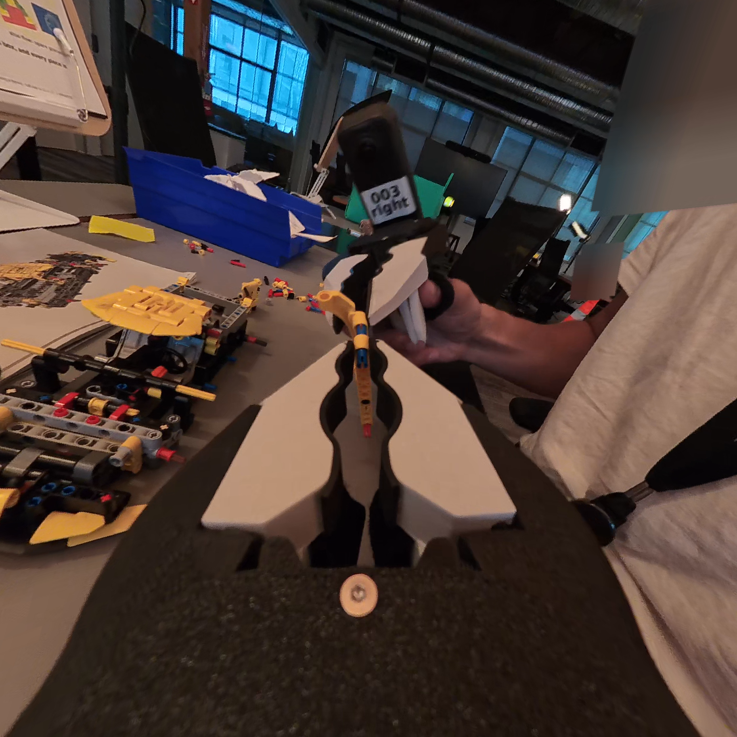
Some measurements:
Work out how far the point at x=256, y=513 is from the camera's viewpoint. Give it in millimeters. 65 millimeters or so.
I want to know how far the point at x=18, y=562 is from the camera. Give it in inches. I'd estimate 5.4 inches.
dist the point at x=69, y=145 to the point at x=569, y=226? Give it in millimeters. It comes to 6050 millimeters.
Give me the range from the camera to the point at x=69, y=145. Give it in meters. The camera is 3.498 meters from the point at x=69, y=145.
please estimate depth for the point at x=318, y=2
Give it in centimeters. Depth: 465.9 centimeters.
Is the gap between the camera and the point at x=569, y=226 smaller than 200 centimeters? no
